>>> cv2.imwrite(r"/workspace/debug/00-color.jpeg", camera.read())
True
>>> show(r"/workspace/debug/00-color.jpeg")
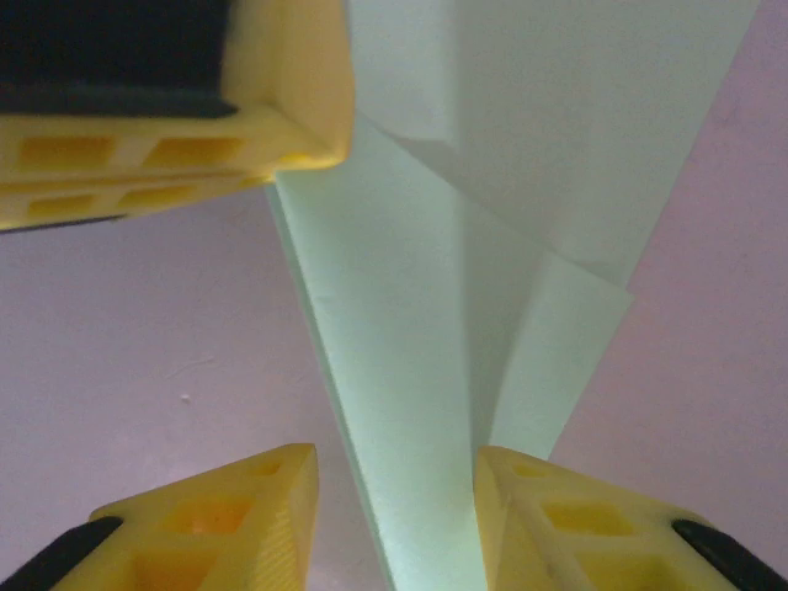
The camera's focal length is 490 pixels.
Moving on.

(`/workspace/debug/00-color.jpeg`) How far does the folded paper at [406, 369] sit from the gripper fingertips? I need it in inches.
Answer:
Distance is 1.0 inches.
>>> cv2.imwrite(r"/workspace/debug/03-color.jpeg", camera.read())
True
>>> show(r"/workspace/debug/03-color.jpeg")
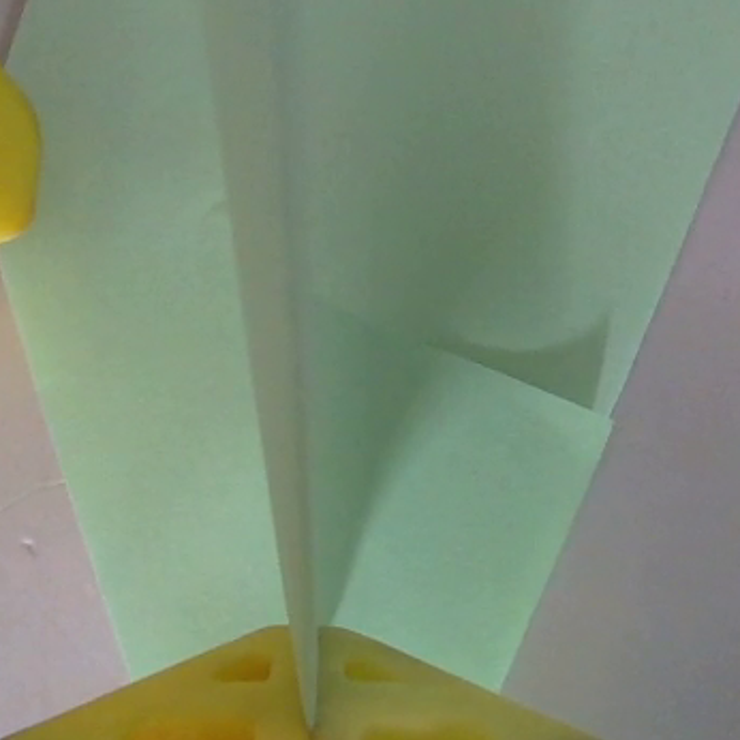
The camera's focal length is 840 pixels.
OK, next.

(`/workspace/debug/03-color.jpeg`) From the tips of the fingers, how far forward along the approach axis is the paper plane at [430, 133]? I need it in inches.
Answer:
Estimated 1.5 inches.
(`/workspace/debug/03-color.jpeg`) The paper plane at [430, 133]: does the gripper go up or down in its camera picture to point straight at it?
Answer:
Up, toward the paper plane at [430, 133].
